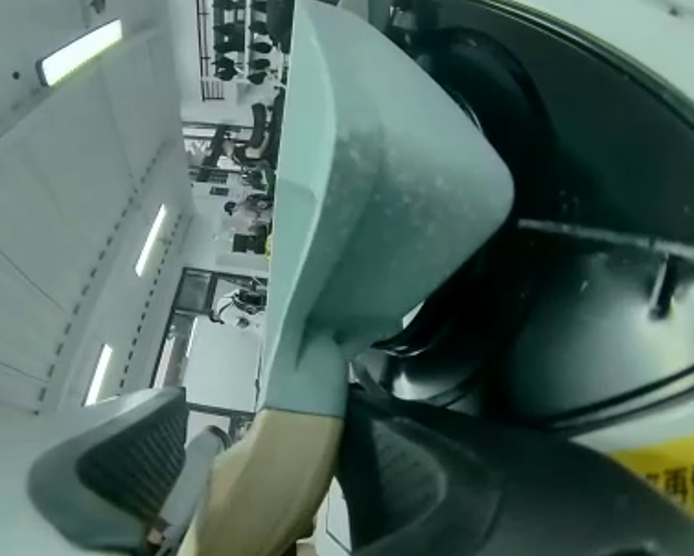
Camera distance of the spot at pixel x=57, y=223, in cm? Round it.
It's roughly 145 centimeters from the lens.

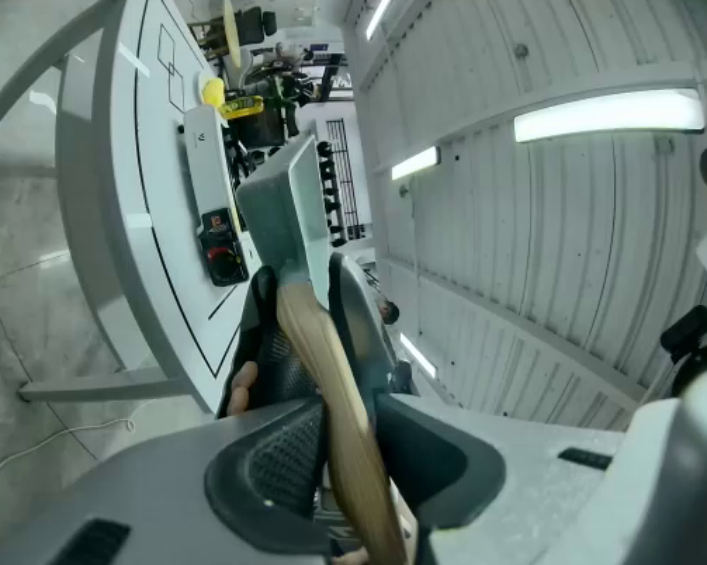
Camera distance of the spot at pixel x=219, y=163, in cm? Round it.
It's roughly 29 centimeters from the lens.

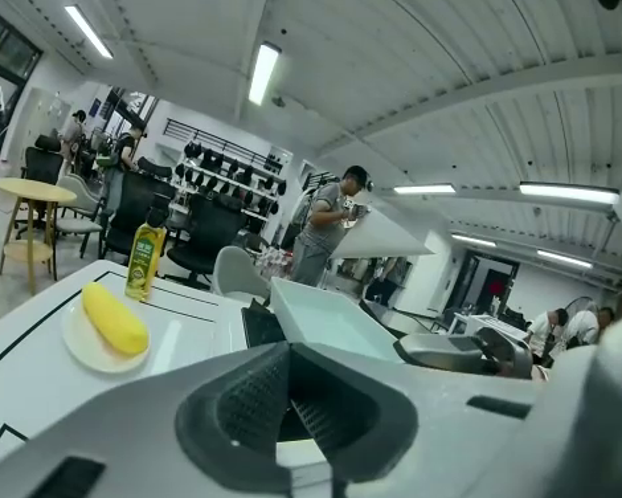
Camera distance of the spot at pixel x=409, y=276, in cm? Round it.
It's roughly 431 centimeters from the lens.

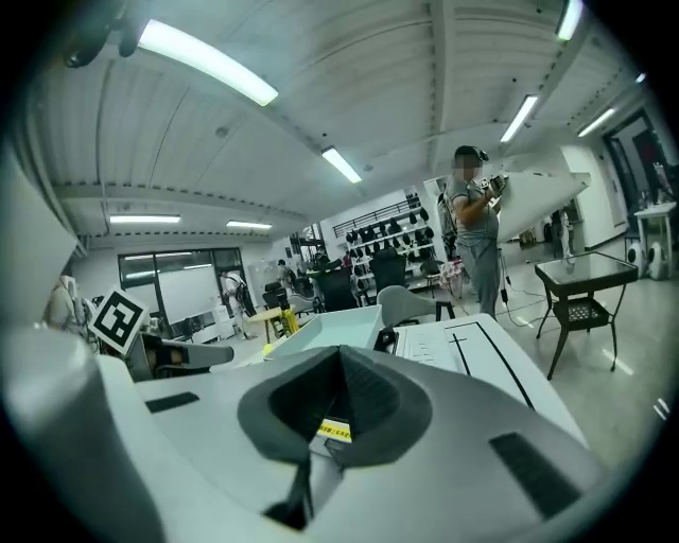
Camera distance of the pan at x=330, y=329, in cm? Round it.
It's roughly 36 centimeters from the lens.

